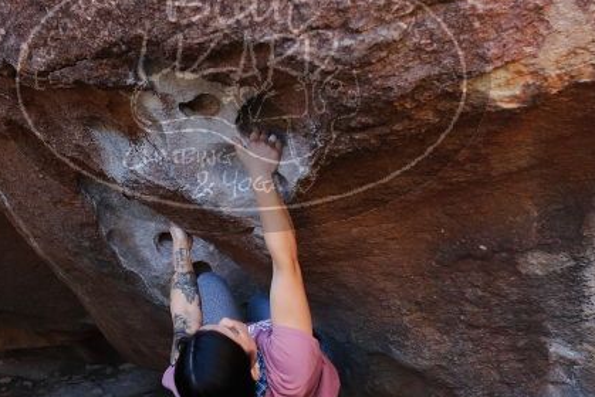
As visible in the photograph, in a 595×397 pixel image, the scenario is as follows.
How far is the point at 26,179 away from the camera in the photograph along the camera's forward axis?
222cm

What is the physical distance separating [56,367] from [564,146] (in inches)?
97.8

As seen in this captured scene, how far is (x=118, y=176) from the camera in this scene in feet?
6.42

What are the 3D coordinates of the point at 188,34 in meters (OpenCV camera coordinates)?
(-0.17, -0.26, 1.55)

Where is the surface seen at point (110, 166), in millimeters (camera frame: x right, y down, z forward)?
(-375, -64, 1948)

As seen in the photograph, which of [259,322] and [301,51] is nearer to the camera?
[301,51]

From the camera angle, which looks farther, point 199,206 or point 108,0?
point 199,206

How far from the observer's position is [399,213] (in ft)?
5.91

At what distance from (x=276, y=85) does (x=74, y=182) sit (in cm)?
73

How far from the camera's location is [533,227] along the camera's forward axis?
5.73 feet

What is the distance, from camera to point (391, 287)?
1.95 metres

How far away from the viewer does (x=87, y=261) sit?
2441mm

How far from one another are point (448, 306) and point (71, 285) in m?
1.22

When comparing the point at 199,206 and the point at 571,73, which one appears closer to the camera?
the point at 571,73

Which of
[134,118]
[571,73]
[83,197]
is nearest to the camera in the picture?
[571,73]

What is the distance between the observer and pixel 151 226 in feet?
7.20

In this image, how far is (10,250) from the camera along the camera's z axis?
3261 millimetres

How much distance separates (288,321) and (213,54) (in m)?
0.57

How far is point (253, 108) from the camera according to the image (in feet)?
5.53

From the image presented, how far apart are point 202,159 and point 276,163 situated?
0.16 meters

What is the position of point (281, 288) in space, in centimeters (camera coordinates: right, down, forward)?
(-3, 17, 189)

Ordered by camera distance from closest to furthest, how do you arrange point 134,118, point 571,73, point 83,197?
1. point 571,73
2. point 134,118
3. point 83,197

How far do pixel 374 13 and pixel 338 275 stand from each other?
2.27ft
